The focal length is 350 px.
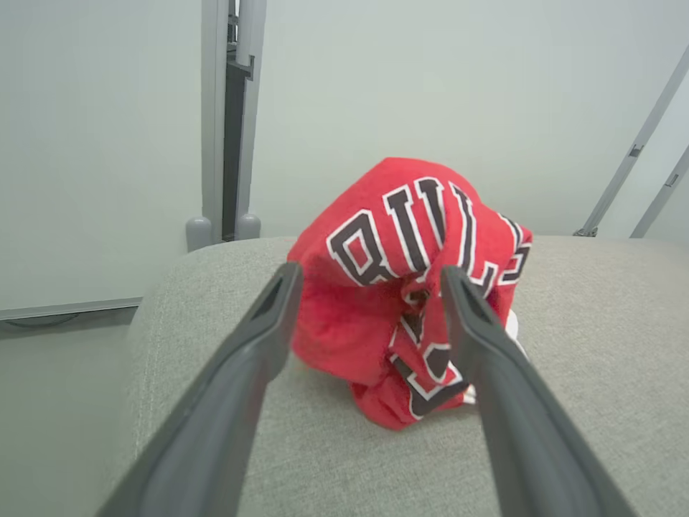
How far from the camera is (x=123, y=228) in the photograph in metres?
0.59

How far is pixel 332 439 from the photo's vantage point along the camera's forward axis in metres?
0.20

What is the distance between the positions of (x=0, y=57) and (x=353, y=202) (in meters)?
0.52

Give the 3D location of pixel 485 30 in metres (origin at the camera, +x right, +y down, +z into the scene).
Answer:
(0.259, -0.421, 0.611)

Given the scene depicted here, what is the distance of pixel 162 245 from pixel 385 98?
469 millimetres

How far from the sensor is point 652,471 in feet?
0.67

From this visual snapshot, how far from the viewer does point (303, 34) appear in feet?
1.71

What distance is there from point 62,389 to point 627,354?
77.9 cm

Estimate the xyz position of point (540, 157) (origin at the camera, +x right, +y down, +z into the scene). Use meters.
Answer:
(0.512, -0.265, 0.864)

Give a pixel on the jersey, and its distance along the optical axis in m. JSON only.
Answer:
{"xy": [407, 286], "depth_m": 0.168}

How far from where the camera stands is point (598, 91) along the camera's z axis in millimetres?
804

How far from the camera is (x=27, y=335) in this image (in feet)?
2.13

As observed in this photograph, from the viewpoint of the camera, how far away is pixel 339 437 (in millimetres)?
200

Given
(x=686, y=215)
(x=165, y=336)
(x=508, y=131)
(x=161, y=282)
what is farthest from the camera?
(x=686, y=215)

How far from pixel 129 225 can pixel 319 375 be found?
0.50 meters

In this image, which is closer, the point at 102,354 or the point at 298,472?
the point at 298,472

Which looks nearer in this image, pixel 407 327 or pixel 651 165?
pixel 407 327

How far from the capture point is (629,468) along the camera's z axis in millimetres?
204
